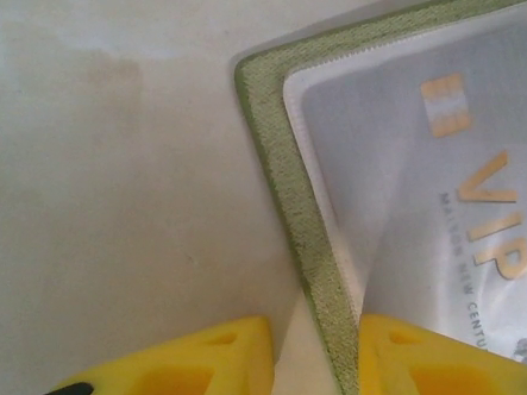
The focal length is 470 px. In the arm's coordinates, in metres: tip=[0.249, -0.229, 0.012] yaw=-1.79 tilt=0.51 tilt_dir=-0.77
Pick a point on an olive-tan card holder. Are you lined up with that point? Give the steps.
Olive-tan card holder: pixel (292, 198)
Going straight down, the gripper lands at: (310, 333)
Error right in the image ~ -0.004 m
Error up in the image ~ 0.028 m
Image right, in the arm's axes = (cos(yaw), sin(yaw)) = (cos(-1.79), sin(-1.79)) = (-0.217, -0.976)
Image up, in the arm's axes = (-sin(yaw), cos(yaw)) = (0.976, -0.217)
Move = error right * image right + error up * image up = -0.004 * (-0.217, -0.976) + 0.028 * (0.976, -0.217) = (0.028, -0.002) m
Target = tip + move = (0.249, -0.229) + (0.028, -0.002) = (0.277, -0.231) m
Distance to move = sqrt(0.028**2 + (-0.002)**2) = 0.028 m
Lined up (within 0.02 m)? 0.028 >= 0.02, so no
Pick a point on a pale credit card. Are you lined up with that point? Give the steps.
Pale credit card: pixel (471, 198)
Going straight down, the gripper lands at: (310, 333)
Error right in the image ~ 0.035 m
Error up in the image ~ 0.027 m
Image right, in the arm's axes = (cos(yaw), sin(yaw)) = (cos(-1.79), sin(-1.79)) = (-0.217, -0.976)
Image up, in the arm's axes = (-sin(yaw), cos(yaw)) = (0.976, -0.217)
Move = error right * image right + error up * image up = 0.035 * (-0.217, -0.976) + 0.027 * (0.976, -0.217) = (0.019, -0.040) m
Target = tip + move = (0.249, -0.229) + (0.019, -0.040) = (0.268, -0.269) m
Distance to move = sqrt(0.019**2 + (-0.040)**2) = 0.044 m
Lined up (within 0.02 m)? 0.044 >= 0.02, so no
